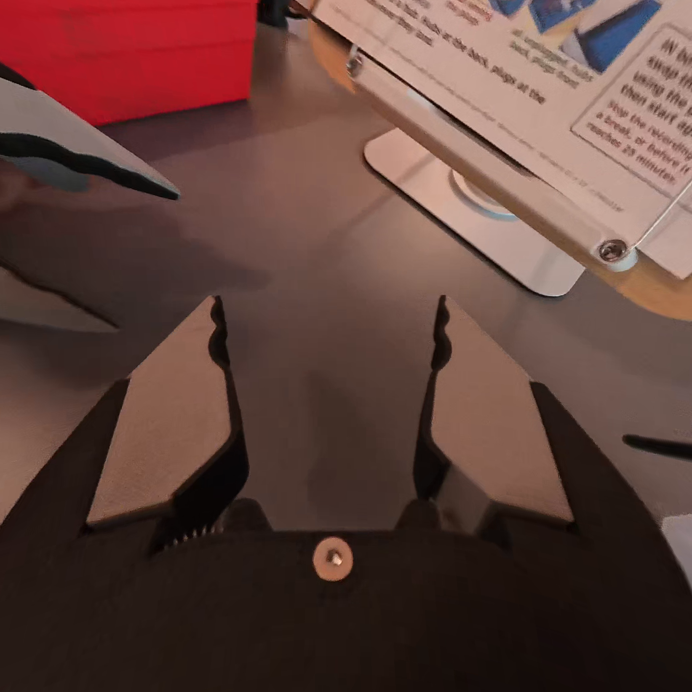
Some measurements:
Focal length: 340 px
1. The red bin at (102, 22) — depth in cm? No need to be exact.
21 cm
2. The point at (164, 286) — depth in cm? No need to be exact.
22 cm
3. The point at (203, 193) — depth in cm? No need to be exact.
26 cm
4. The point at (484, 618) — depth in cm? No need to be exact.
5 cm
5. The point at (224, 430) — depth in cm? No need to be exact.
7 cm
